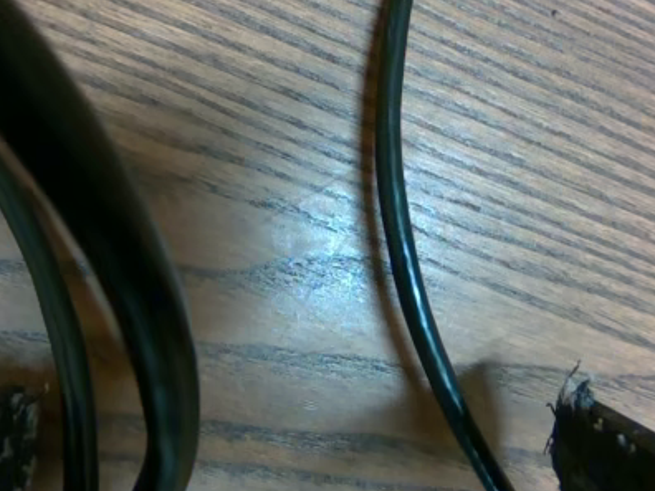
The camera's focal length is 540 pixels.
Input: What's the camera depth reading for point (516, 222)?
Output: 12 cm.
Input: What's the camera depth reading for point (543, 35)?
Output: 12 cm.
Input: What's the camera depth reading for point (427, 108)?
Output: 11 cm.
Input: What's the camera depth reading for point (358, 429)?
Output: 11 cm.
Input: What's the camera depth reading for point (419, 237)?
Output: 11 cm.
